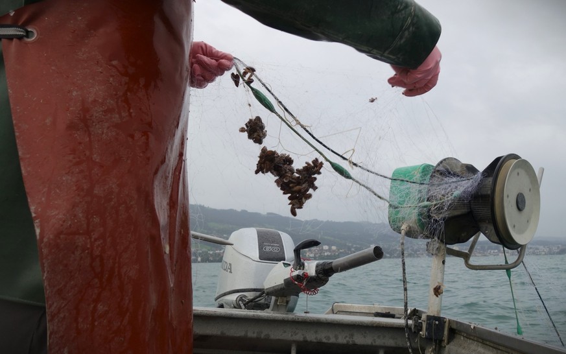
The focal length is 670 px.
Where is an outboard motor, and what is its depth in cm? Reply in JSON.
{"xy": [250, 266], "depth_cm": 280.5}
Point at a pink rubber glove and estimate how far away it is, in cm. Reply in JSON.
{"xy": [418, 75], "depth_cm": 148.2}
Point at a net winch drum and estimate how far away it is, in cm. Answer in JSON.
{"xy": [467, 201], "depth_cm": 218.8}
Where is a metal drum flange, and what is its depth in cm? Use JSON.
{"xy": [517, 203], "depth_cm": 213.5}
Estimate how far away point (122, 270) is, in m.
1.250
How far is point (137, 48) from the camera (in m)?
1.289
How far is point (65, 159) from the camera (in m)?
1.230
